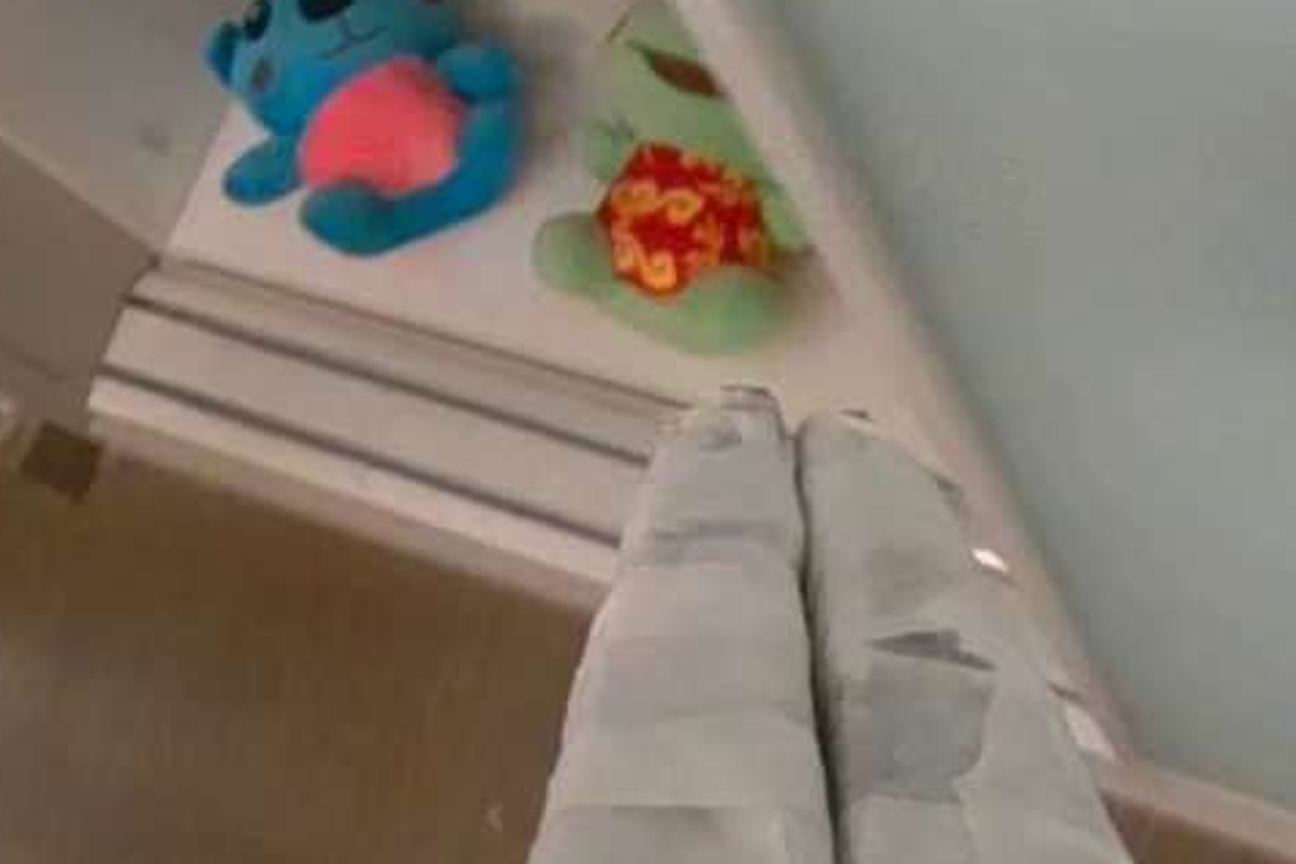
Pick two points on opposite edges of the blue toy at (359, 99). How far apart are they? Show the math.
True span ≈ 13.5 cm
Opposite edges: (262, 122), (513, 64)
Span in pixels = √((513 − 262)² + (122 − 64)²) = 258 px
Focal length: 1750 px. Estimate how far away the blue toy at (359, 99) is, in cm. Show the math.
Depth = focal length × true span / span in pixels = 1750 × 13.5 / 258 = 91.6 cm
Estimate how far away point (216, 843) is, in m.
0.966
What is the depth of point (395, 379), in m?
0.921
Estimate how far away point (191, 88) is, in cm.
95.8
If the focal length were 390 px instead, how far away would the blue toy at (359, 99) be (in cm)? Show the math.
Depth = focal length × true span / span in pixels = 390 × 13.5 / 258 = 20.4 cm
